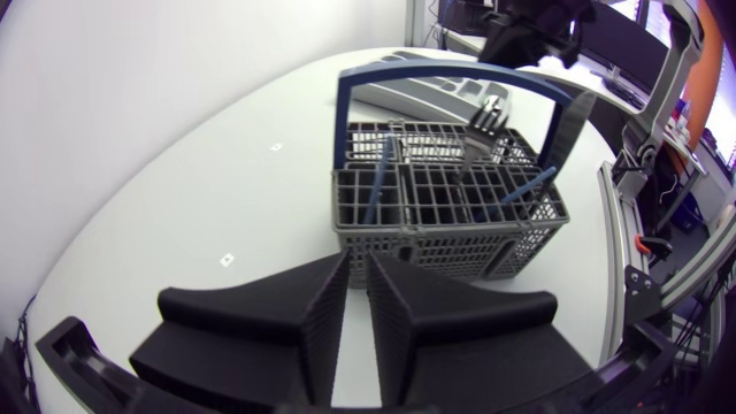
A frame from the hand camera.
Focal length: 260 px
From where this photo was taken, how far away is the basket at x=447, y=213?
About 0.212 m from the camera.

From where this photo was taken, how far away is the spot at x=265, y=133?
About 0.495 m from the camera.

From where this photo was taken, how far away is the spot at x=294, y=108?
About 0.559 m from the camera.

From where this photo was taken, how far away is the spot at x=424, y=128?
About 0.290 m from the camera.

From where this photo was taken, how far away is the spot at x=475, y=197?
About 0.222 m from the camera.

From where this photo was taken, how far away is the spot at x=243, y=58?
About 0.591 m from the camera.

